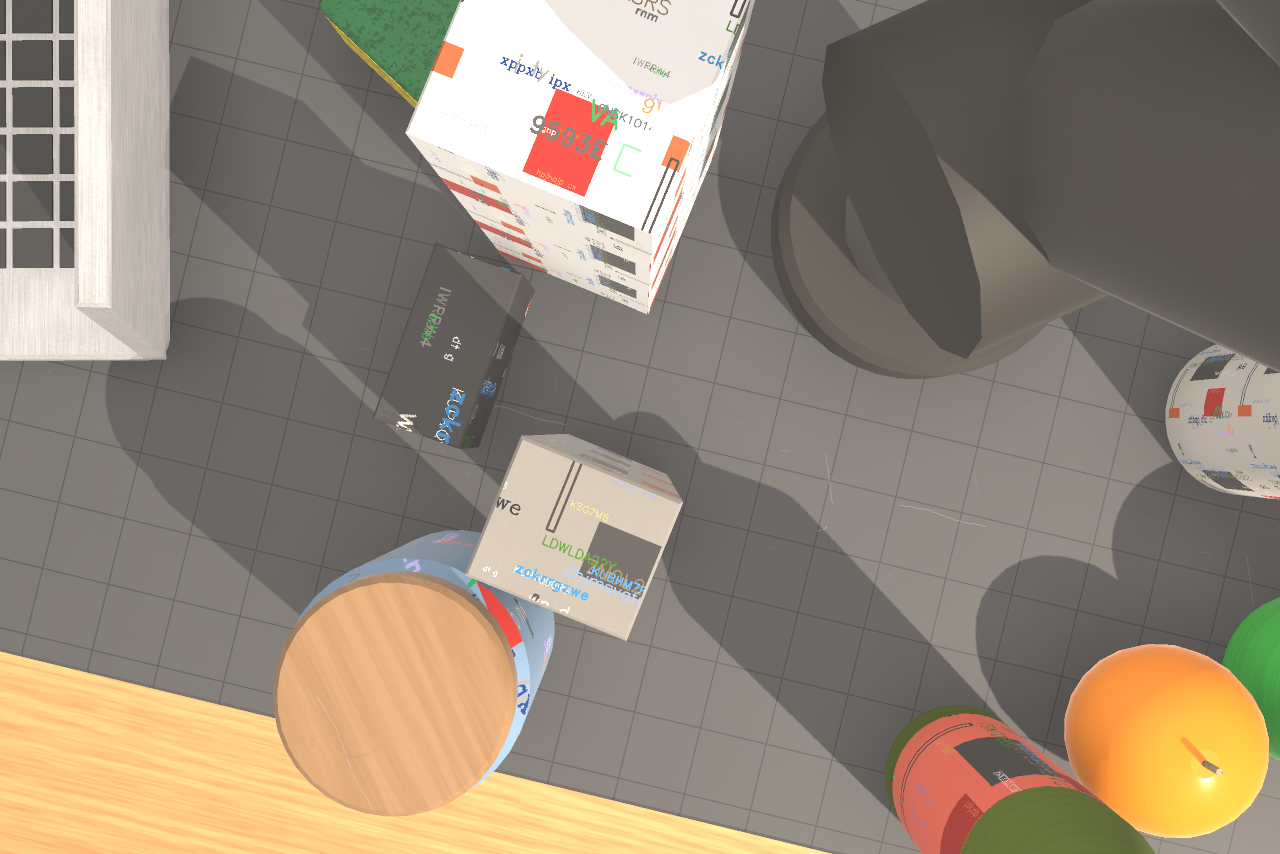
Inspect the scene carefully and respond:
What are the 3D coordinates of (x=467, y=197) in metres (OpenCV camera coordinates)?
(-0.052, -0.070, 0.352)

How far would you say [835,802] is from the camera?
479 millimetres

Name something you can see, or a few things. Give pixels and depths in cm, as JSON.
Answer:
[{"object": "jar", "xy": [409, 679], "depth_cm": 34.9}]

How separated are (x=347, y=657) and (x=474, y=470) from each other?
0.141 m

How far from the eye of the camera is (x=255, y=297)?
480 mm

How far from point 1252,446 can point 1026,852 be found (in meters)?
0.171

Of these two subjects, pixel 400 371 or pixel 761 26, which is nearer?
pixel 400 371

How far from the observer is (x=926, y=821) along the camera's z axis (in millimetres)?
410

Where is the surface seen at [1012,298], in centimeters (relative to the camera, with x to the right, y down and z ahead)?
(9.0, -3.1, 28.0)

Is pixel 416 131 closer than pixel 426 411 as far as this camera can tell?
Yes

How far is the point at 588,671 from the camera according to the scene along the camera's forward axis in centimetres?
47.9

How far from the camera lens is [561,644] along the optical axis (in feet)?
1.572

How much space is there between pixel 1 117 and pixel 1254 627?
0.547 metres

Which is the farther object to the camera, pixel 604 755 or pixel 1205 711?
pixel 604 755

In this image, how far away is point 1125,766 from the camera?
0.421m

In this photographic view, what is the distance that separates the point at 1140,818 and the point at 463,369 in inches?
11.79

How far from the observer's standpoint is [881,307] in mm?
444

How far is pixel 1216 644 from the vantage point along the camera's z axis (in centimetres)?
47.9
